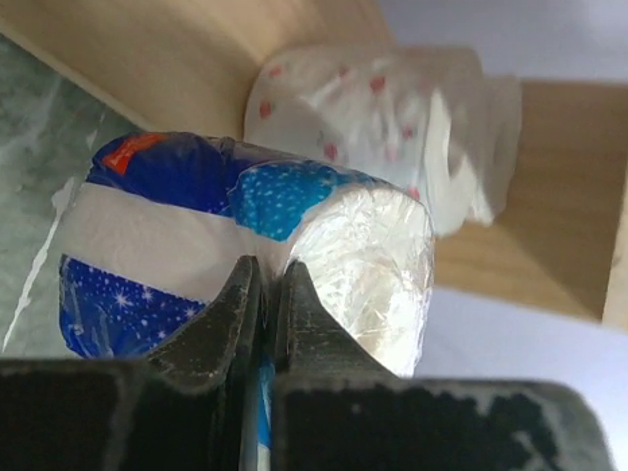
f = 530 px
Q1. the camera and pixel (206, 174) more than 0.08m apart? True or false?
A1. True

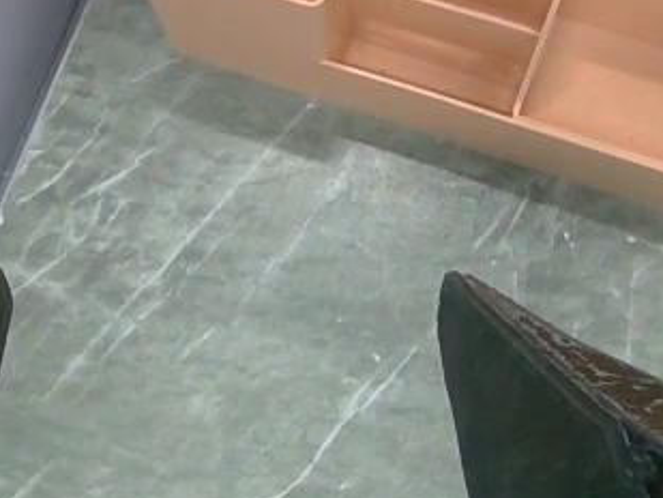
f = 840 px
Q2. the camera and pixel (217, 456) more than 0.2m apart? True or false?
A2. True

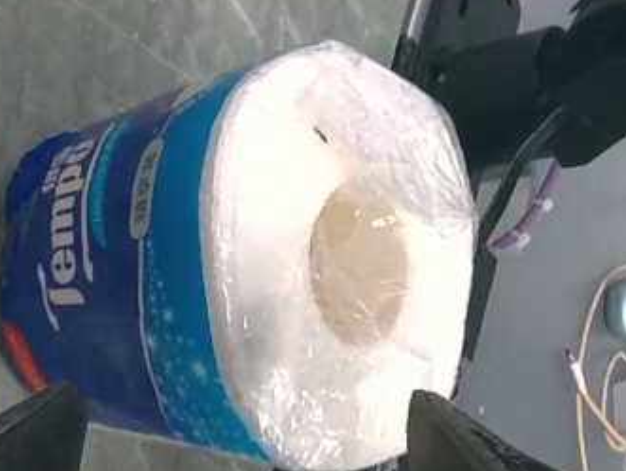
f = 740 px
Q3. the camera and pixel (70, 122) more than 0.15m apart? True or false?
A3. True

